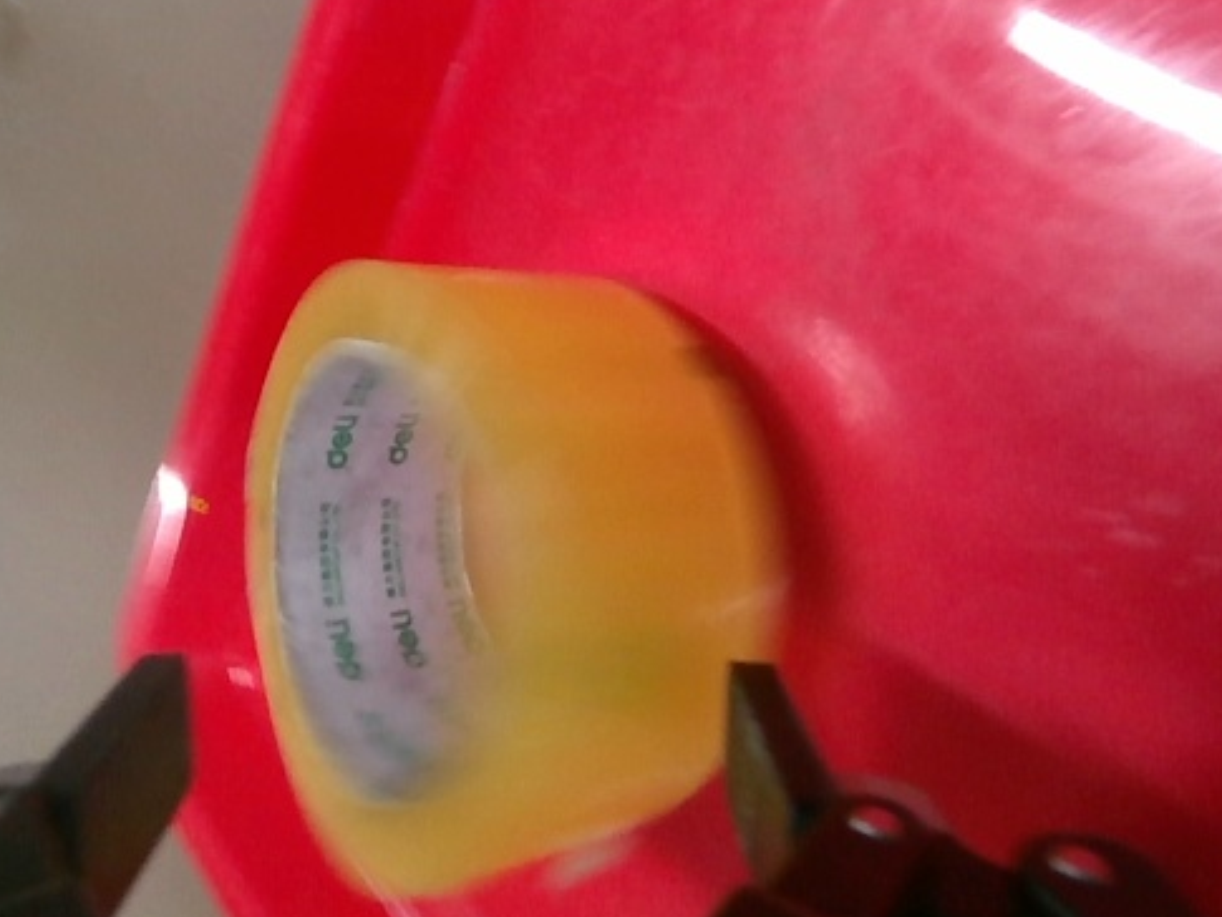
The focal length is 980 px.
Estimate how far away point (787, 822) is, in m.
0.114
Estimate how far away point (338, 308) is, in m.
0.174
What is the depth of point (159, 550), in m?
0.286
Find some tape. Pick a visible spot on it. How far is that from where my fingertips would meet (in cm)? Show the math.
Where the fingertips would meet: pixel (466, 689), depth ≈ 16.4 cm
Tape: pixel (515, 575), depth ≈ 14.2 cm
Ahead = object depth − fingertip depth = 14.2 − 16.4 = -2.2 cm
Right of the fingertips ≈ 0.9 cm
Down from the fingertips ≈ -2.4 cm
Distance = √(ahead² + right² + down²) = √((-2.2)² + 0.9² + (-2.4)²) = 3.4 cm
